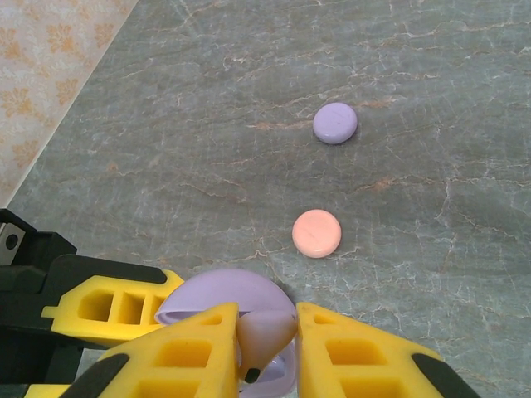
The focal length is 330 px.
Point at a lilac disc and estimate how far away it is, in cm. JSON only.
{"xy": [336, 119], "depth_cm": 36.2}
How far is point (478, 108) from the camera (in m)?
0.334
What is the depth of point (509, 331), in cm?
26.2
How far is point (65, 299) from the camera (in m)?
0.108
